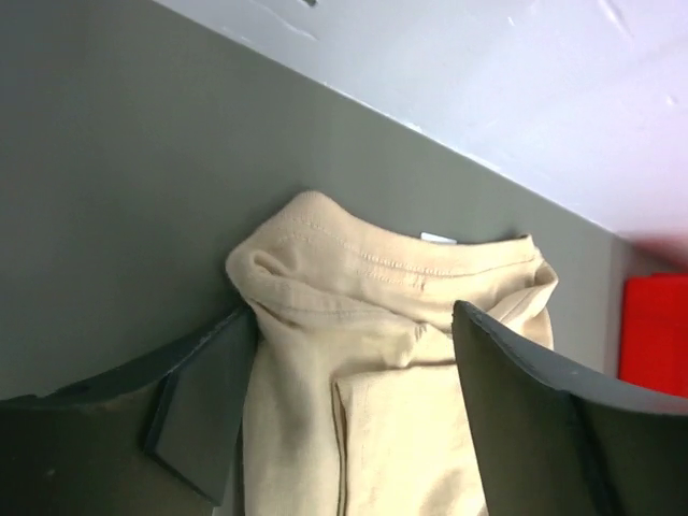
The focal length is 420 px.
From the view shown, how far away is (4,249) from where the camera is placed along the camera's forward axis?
0.342 ft

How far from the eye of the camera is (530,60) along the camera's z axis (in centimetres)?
13.9

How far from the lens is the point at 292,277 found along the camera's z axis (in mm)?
154

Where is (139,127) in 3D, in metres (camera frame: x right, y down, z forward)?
(-0.062, -0.039, 0.124)

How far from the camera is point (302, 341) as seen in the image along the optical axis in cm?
15.4

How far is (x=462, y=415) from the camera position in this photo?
0.712ft

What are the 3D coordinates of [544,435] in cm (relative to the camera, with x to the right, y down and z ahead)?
(3.6, 3.3, 7.7)

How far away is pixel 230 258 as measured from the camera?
0.14 metres

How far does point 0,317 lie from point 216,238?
2.37 inches

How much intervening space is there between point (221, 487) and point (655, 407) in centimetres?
10.5

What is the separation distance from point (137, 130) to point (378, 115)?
0.10m

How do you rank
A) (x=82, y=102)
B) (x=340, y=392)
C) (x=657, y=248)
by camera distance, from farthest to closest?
(x=657, y=248)
(x=340, y=392)
(x=82, y=102)

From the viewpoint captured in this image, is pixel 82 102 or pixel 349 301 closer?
pixel 82 102

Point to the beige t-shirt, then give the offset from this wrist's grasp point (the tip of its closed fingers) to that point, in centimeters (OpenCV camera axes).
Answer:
[398, 323], offset (2.1, 1.0, 3.9)

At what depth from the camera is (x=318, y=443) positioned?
15.1 cm

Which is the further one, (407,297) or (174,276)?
(407,297)

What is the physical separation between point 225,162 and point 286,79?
42mm

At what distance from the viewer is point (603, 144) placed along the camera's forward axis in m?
0.20
